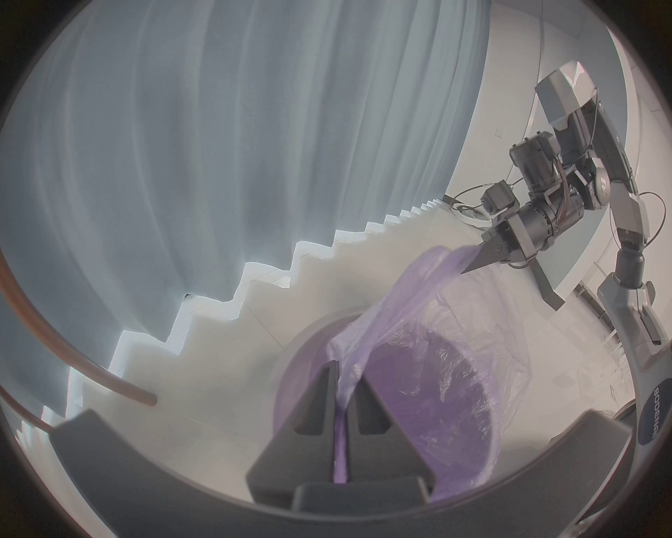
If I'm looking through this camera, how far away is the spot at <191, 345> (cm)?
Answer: 34 cm.
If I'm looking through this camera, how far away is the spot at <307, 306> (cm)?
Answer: 50 cm.
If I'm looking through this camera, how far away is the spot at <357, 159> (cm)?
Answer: 59 cm.
